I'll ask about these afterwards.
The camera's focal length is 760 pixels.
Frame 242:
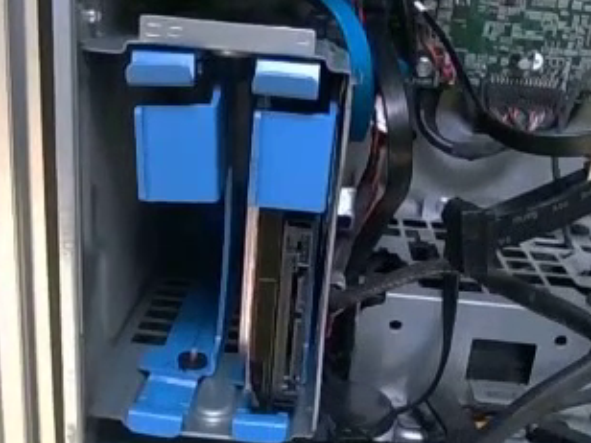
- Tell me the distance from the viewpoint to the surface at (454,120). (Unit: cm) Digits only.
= 33.3
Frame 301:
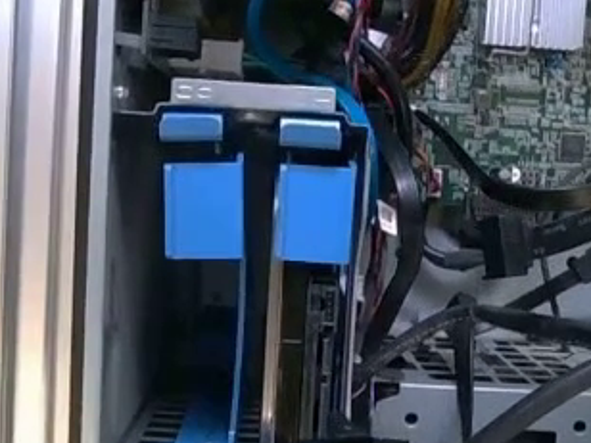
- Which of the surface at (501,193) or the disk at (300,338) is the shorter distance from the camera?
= disk at (300,338)
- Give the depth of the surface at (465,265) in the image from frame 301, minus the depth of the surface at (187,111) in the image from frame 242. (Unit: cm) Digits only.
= 14.2
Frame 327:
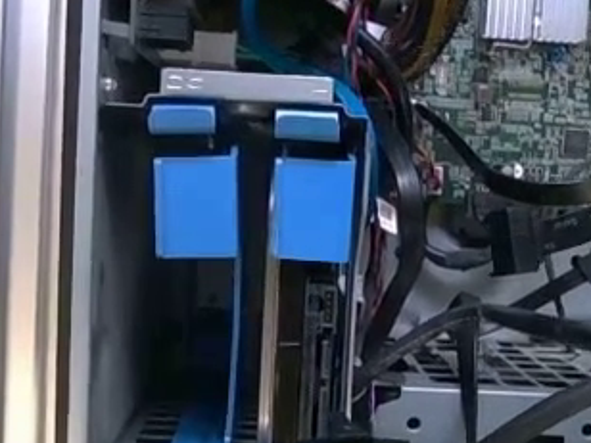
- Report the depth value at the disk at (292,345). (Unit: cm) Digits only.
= 20.4
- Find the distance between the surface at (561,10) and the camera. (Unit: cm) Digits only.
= 32.4
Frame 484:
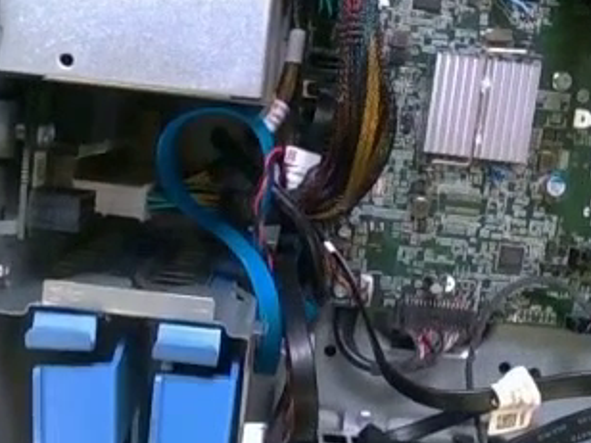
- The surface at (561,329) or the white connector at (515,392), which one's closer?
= white connector at (515,392)
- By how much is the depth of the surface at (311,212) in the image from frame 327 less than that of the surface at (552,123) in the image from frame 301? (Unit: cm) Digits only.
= 14.5
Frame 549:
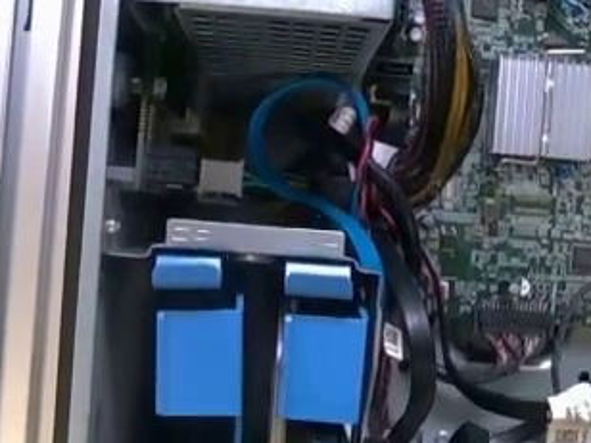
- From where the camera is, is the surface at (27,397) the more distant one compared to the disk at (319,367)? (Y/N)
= Y
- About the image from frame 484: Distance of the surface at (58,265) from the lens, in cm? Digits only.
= 21.2
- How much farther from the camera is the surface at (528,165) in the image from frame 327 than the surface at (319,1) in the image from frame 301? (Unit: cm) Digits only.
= 5.9
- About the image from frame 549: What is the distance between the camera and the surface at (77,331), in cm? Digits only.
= 17.6
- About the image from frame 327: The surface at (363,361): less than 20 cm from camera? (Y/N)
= N
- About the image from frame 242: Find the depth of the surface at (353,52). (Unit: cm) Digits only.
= 23.1
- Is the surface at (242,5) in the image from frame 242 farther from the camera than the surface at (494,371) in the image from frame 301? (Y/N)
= N
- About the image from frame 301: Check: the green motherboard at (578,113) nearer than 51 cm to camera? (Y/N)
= Y
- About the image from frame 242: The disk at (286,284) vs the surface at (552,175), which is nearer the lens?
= disk at (286,284)
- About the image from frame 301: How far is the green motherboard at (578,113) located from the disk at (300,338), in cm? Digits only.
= 19.7
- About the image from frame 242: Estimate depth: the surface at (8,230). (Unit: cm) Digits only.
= 37.7
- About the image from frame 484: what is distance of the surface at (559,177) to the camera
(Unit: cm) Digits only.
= 31.8
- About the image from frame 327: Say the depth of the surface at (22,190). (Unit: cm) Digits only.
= 34.7
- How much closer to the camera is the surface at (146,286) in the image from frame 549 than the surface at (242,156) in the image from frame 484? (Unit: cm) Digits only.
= 5.6
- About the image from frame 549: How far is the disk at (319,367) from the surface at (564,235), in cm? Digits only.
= 18.0
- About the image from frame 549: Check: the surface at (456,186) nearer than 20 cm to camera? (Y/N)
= N
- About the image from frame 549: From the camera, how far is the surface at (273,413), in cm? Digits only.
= 19.3
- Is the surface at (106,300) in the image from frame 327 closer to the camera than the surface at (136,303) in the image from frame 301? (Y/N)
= Y
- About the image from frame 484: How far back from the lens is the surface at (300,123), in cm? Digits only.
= 30.2
